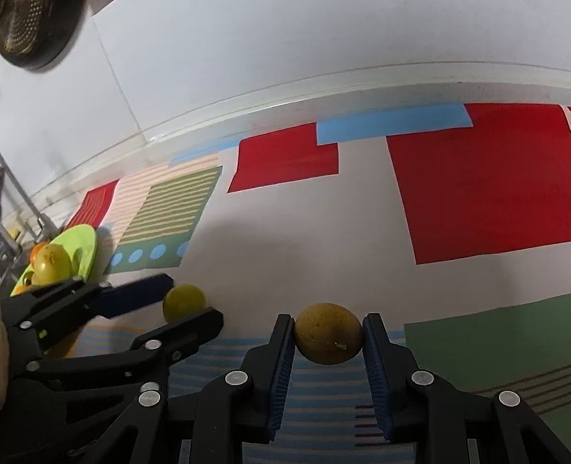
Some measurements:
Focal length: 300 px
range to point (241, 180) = 28.1 centimeters.
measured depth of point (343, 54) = 26.2 centimeters.
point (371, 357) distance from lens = 8.7 centimeters.
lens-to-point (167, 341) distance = 13.0 centimeters.
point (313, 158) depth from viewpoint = 26.9 centimeters.
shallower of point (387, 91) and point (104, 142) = Point (387, 91).
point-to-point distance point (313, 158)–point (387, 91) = 10.8 centimeters.
